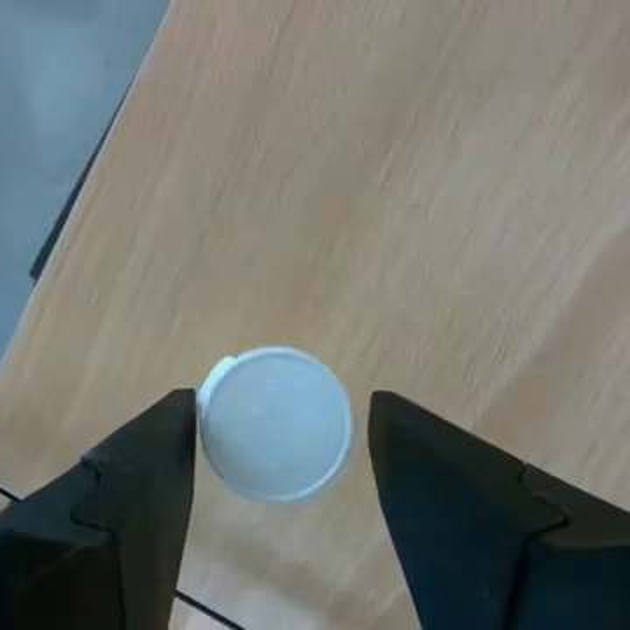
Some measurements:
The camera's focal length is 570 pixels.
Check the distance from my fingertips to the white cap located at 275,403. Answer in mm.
15
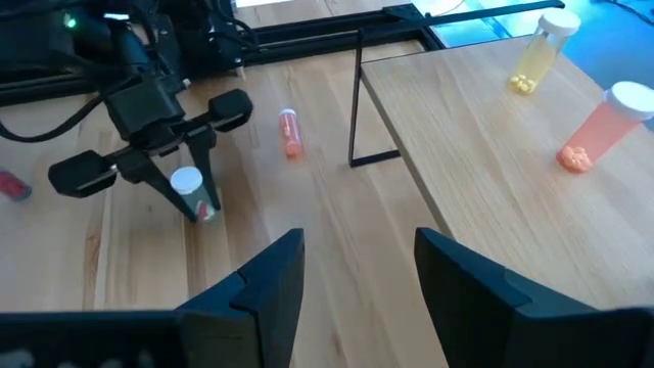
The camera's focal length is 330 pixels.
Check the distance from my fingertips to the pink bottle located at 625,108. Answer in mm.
187
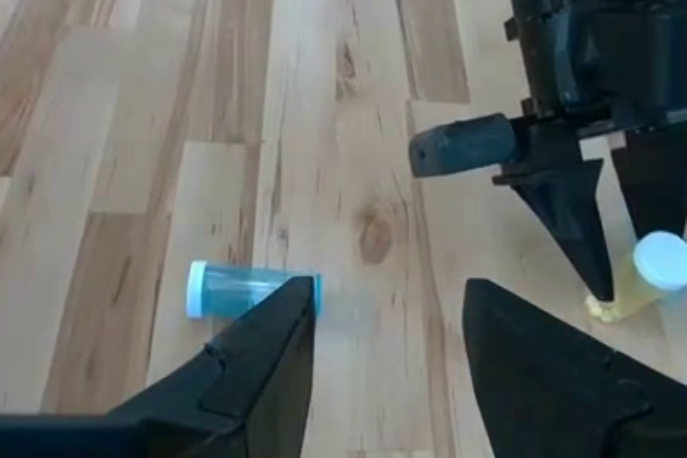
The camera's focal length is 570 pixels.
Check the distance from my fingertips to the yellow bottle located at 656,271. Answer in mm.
188
